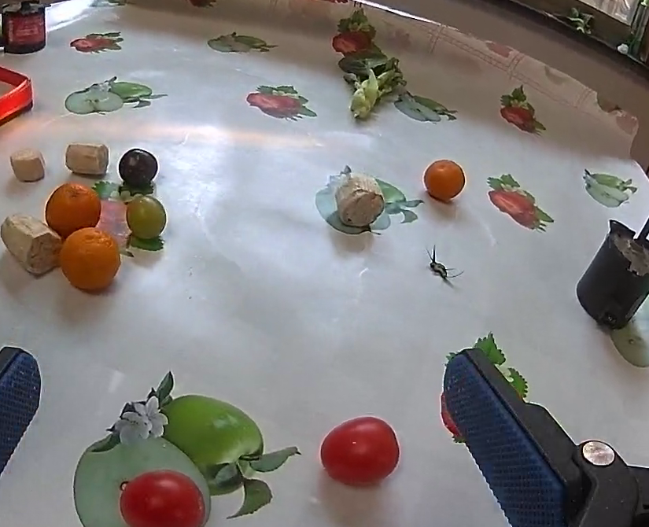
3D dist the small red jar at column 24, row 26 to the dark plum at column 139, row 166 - 33.0 cm
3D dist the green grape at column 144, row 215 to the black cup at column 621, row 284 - 34.6 cm
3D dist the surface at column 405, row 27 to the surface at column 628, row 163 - 38.7 cm
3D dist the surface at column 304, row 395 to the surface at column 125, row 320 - 10.3 cm
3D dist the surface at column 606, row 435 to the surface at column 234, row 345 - 24.4 cm
